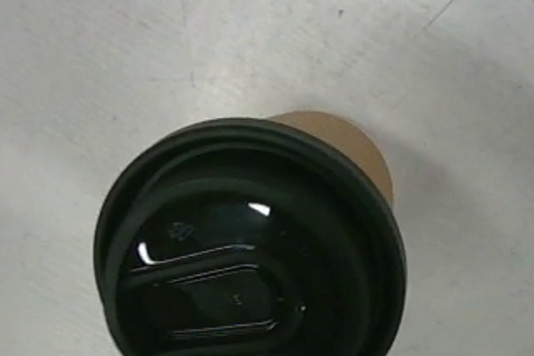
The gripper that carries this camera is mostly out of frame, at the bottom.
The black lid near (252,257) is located 3.3cm from the end effector's fingertips.
